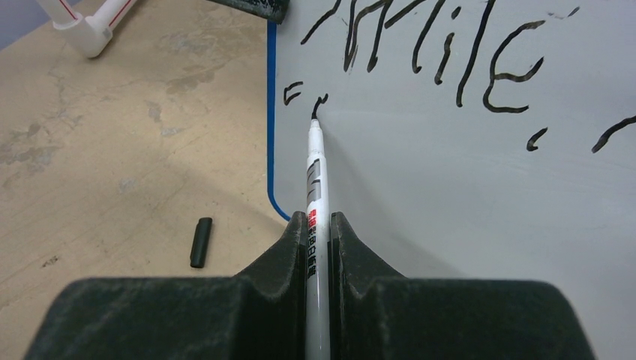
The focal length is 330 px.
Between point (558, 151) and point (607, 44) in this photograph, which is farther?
point (558, 151)

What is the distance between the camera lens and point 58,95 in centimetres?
39.0

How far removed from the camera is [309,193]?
15.2 cm

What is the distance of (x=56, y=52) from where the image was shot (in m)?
0.434

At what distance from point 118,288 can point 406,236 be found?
0.173 meters

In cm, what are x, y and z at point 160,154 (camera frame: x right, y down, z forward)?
(-16.7, -3.1, 33.0)

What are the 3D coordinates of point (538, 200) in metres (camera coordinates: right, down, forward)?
(0.091, 0.007, 0.137)

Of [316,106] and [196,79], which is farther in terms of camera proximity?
[196,79]

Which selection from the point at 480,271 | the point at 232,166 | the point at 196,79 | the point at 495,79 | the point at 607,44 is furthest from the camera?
the point at 196,79

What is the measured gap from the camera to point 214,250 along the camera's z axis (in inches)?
10.82

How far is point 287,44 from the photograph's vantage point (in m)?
0.168

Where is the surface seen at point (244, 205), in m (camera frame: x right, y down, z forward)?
(-0.072, 0.018, 0.294)

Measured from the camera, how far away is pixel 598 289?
143 mm

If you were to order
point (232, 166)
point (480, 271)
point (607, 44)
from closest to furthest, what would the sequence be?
point (607, 44), point (480, 271), point (232, 166)

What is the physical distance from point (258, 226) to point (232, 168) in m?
0.069

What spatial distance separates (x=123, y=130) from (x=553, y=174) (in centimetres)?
38.7

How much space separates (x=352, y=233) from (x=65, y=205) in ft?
1.060

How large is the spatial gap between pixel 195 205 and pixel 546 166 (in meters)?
0.269

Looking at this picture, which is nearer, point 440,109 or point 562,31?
point 562,31

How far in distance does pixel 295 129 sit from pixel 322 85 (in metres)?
0.038

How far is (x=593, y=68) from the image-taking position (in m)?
0.104

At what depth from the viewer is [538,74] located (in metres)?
0.113

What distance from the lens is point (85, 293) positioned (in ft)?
0.118
